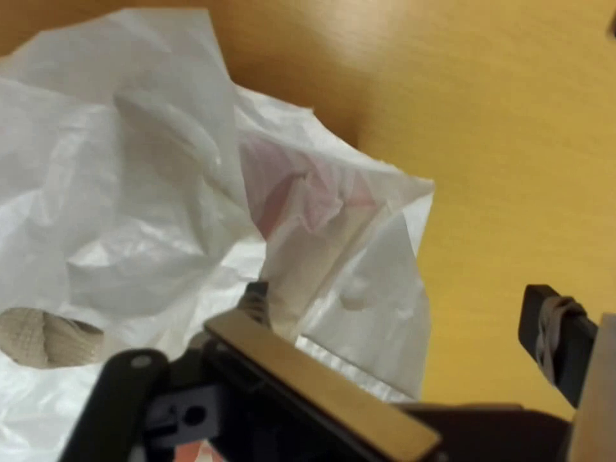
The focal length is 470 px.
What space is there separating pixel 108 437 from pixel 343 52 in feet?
0.944

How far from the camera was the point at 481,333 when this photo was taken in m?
0.612

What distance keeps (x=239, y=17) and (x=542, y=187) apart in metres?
0.316

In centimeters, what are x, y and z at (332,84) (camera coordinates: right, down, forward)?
(1.7, -10.2, 32.9)

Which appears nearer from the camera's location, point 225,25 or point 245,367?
point 245,367

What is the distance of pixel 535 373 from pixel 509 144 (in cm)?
47.5

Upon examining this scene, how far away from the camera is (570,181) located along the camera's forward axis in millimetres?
441

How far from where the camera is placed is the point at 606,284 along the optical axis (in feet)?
1.908

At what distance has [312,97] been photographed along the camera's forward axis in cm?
33.3

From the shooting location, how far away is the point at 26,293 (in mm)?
161

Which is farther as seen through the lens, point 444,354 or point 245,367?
point 444,354

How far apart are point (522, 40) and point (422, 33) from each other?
7.6 cm

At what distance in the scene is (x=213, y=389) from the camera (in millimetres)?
106

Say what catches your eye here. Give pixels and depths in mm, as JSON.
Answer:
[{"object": "table", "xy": [504, 160], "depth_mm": 407}]

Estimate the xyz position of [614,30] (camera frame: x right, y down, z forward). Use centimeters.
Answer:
(21.9, -14.3, 33.7)

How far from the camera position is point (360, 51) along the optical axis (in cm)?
31.6

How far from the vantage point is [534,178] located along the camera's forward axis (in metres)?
0.430

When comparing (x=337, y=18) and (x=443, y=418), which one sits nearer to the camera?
(x=443, y=418)
